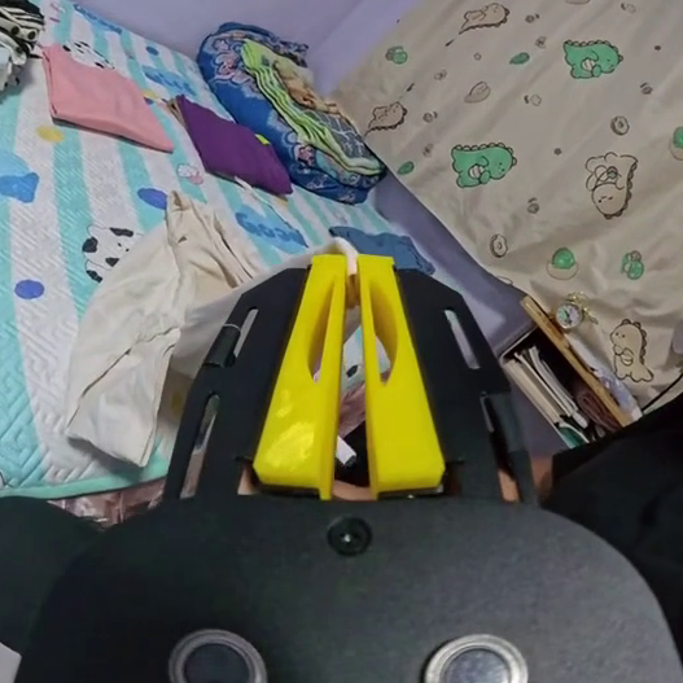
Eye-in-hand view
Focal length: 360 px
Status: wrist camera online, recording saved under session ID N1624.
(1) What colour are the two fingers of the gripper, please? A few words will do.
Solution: Bright yellow
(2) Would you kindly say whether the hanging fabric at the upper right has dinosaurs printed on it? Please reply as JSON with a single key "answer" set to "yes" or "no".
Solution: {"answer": "yes"}
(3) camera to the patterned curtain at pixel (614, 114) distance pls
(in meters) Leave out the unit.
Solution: 1.21
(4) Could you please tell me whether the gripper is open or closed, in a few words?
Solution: Almost fully closed
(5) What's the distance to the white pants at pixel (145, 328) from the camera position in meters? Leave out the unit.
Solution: 0.59
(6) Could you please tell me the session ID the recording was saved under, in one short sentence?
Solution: The recording was saved under session ID N1624.
